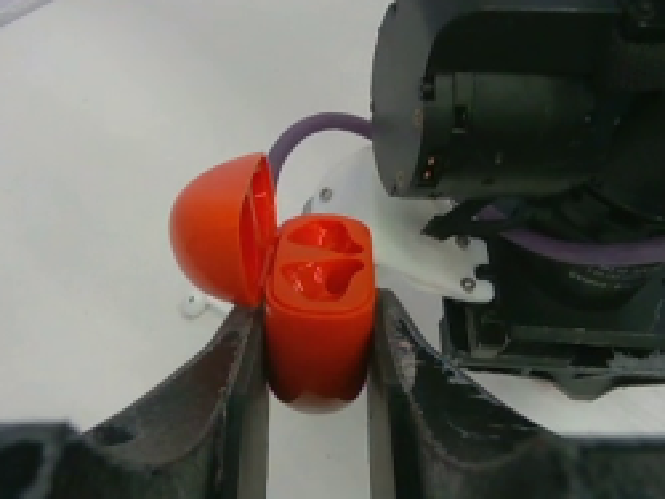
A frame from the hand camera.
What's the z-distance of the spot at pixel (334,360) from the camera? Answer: 116 millimeters
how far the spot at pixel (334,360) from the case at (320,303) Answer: 11 millimeters
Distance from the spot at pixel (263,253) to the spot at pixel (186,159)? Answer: 379 millimeters
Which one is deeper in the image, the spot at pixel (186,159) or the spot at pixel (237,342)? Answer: the spot at pixel (186,159)
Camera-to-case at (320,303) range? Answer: 113 millimeters
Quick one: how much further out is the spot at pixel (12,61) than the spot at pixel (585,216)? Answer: 355 millimeters
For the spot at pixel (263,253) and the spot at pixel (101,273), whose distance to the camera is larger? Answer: the spot at pixel (101,273)
